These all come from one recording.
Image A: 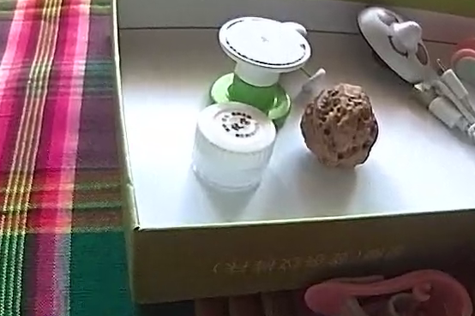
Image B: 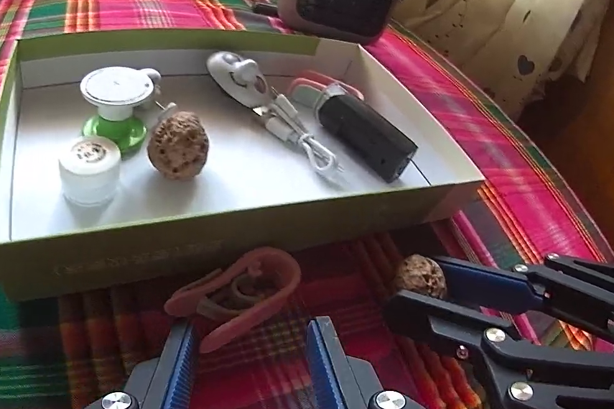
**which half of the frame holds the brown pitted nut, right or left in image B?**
left

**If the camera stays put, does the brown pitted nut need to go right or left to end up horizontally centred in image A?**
left

